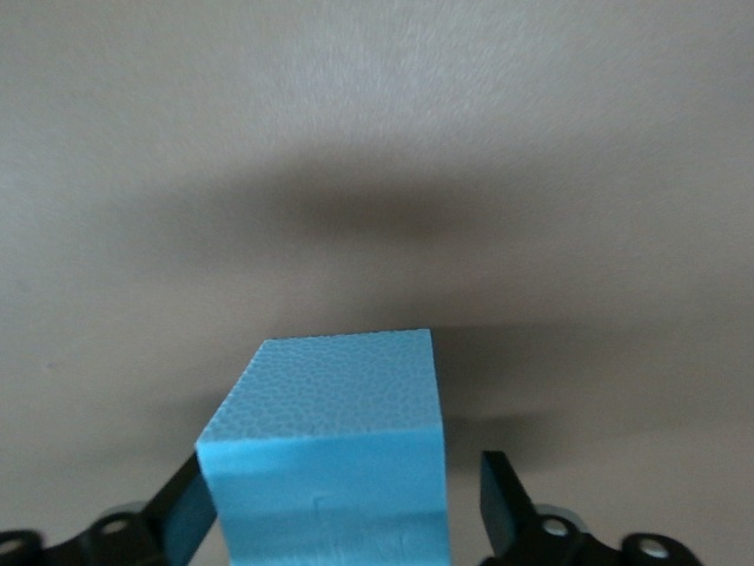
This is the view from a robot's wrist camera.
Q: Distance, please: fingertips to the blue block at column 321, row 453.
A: 0.060m.
